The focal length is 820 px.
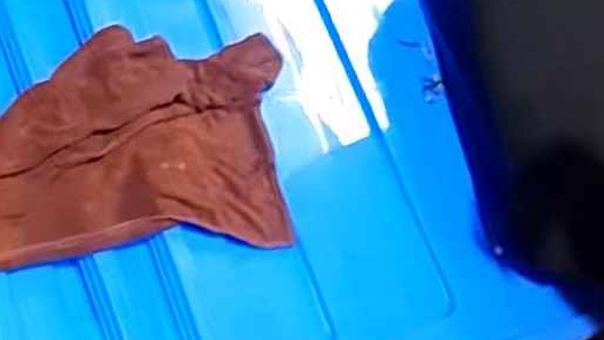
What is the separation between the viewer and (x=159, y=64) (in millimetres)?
695

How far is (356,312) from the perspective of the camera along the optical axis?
0.72 metres

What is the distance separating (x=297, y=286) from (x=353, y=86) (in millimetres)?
254

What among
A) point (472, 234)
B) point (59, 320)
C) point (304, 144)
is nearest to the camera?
point (59, 320)

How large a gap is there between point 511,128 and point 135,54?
40.0cm

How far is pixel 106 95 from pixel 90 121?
0.03m

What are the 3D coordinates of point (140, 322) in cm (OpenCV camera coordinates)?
(-12.3, 11.7, 62.0)

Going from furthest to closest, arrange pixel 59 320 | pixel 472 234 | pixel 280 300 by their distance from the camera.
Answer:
pixel 472 234 → pixel 280 300 → pixel 59 320

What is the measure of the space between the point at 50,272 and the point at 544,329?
19.06 inches

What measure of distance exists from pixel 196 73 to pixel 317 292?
21.7 centimetres

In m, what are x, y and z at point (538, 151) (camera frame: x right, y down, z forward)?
(0.232, -0.017, 0.856)

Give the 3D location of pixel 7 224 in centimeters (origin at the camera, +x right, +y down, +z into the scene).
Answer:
(-22.0, 4.1, 59.5)

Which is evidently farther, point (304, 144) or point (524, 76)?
point (524, 76)

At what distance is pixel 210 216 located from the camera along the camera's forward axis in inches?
26.64

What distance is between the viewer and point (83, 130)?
63.1 cm

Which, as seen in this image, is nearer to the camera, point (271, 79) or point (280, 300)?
point (280, 300)

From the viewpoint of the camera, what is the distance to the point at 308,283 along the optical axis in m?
0.71

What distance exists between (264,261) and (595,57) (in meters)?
0.40

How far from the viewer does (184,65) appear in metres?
0.72

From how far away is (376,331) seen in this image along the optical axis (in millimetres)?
722

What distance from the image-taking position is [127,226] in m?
0.62

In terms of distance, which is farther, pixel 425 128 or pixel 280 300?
pixel 425 128

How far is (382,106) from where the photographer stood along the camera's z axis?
878 millimetres
